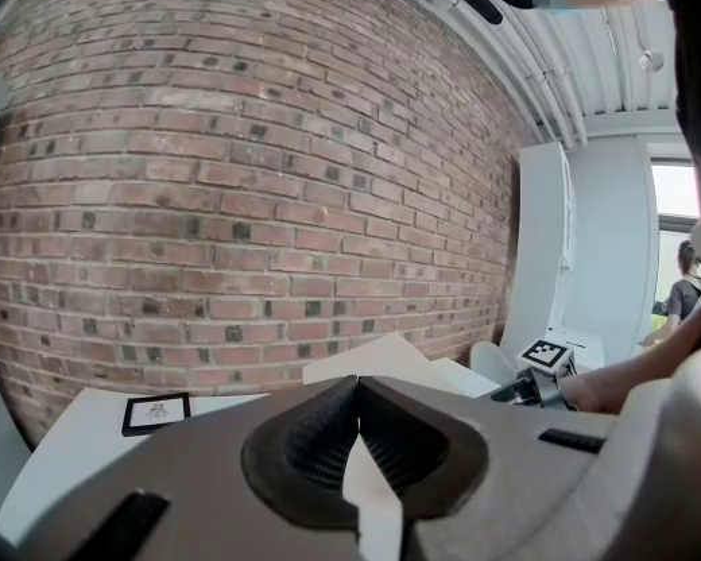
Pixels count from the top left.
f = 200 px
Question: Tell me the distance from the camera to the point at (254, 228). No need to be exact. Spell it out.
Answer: Four hundred twenty-three millimetres.

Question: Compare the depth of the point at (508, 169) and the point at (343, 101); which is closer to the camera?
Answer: The point at (343, 101).

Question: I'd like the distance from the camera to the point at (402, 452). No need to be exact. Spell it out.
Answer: Seventy-one millimetres.

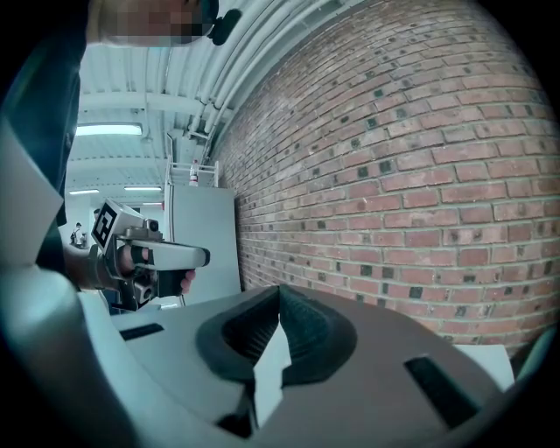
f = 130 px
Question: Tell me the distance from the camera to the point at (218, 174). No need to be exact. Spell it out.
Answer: One thousand five hundred eighty-five millimetres.

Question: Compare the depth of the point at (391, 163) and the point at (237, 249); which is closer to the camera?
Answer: The point at (391, 163).

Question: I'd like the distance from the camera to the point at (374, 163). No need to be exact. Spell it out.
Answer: Three hundred seventy-two millimetres.

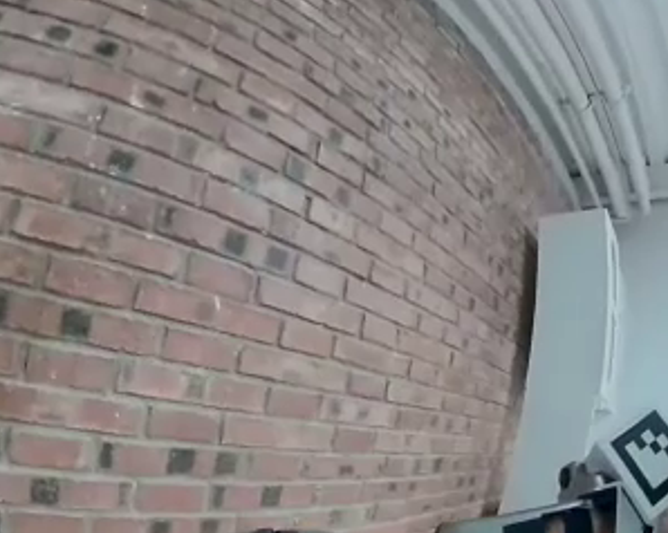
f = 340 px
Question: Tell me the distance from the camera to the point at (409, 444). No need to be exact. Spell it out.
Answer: Seven hundred fifty millimetres.

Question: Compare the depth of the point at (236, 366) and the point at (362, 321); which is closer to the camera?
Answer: The point at (236, 366).

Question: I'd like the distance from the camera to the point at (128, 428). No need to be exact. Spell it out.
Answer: Three hundred sixty-nine millimetres.

